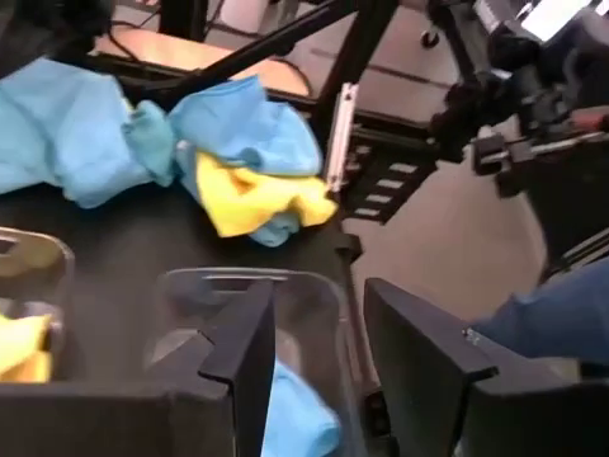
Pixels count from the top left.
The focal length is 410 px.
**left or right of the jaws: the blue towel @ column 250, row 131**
Looks like left.

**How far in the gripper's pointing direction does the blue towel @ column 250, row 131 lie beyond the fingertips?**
Roughly 412 mm ahead of the tips.

